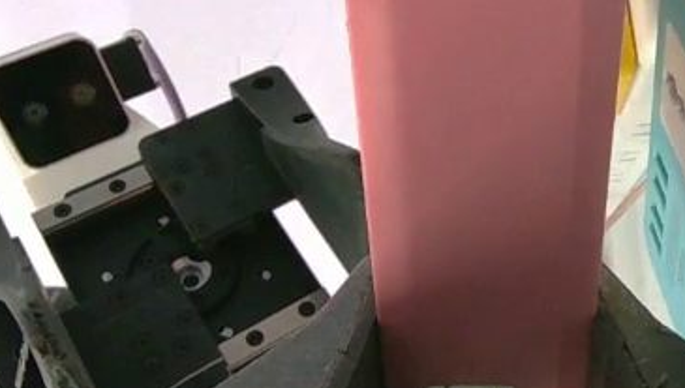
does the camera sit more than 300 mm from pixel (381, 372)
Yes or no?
no

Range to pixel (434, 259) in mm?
approximately 100 mm

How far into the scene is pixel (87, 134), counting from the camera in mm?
approximately 335 mm

